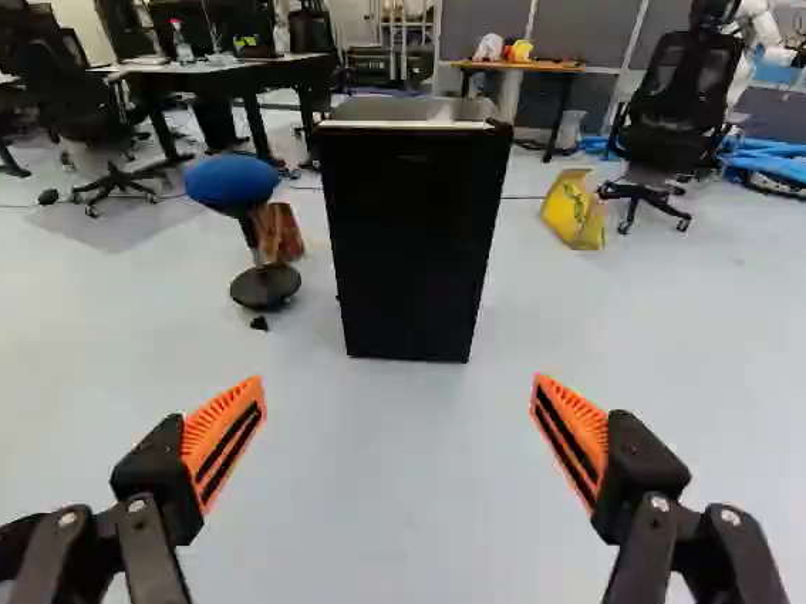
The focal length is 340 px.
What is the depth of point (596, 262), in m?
1.74
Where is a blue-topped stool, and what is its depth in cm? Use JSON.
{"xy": [230, 182], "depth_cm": 110.1}
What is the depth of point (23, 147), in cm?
362.5
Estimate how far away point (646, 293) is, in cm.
154.5
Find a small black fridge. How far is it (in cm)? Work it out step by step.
Location: (414, 239)
Edges: (330, 241), (491, 241)
Size in the image = 491 - 330 = 161 px
Real size ~ 44.3 cm
Depth = focal length * real size / size in the image = 340 * 44.3 / 161 = 93.6 cm
